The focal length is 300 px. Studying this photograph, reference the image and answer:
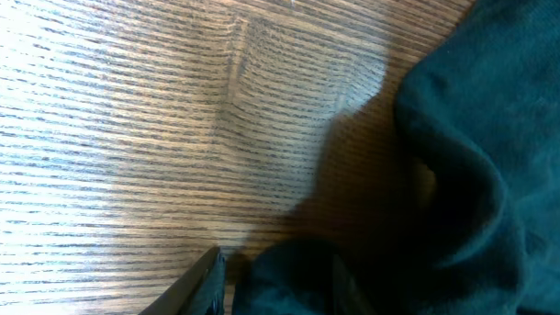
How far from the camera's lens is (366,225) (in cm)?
11.7

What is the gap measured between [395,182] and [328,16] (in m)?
0.07

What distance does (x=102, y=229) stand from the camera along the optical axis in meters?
0.08

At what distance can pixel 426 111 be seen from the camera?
10.3 cm

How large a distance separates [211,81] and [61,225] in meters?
0.06

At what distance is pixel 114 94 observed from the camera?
2.96 inches

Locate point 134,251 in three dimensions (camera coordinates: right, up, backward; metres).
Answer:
(-0.043, -0.028, -0.088)

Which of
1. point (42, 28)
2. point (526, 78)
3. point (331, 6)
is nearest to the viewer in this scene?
point (42, 28)

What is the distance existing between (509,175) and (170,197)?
0.446ft

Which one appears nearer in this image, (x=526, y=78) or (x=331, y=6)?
(x=331, y=6)

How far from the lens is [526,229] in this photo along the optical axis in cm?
14.7

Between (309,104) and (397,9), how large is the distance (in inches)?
1.66

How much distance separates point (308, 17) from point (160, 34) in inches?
1.63

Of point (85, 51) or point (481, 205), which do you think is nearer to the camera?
point (85, 51)

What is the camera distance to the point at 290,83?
0.09 meters

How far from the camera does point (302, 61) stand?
3.53 inches

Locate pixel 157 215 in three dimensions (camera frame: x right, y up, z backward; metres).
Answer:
(-0.036, -0.017, -0.088)

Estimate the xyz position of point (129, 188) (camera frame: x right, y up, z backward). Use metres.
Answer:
(-0.042, -0.009, -0.083)

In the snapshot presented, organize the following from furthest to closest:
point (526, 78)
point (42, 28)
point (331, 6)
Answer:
1. point (526, 78)
2. point (331, 6)
3. point (42, 28)

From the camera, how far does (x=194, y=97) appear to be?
82 mm

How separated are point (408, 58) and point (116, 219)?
0.11m

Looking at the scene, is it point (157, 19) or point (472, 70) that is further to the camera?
point (472, 70)

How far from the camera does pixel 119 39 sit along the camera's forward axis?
0.237 feet
